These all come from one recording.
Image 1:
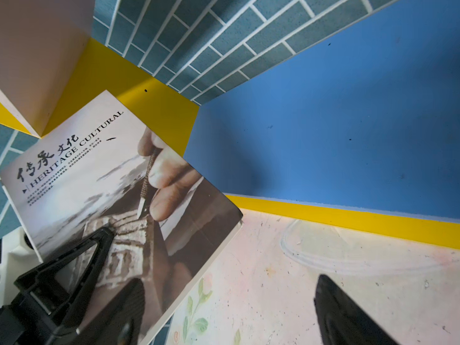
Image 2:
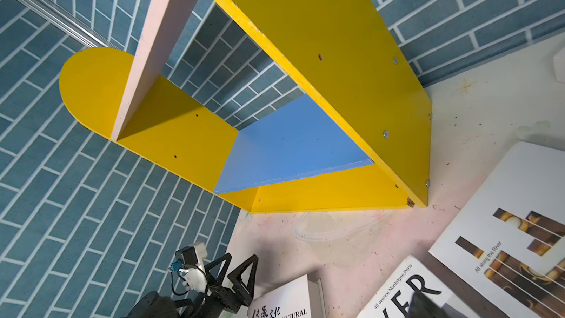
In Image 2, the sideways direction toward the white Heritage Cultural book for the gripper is right.
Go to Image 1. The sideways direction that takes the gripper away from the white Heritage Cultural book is right.
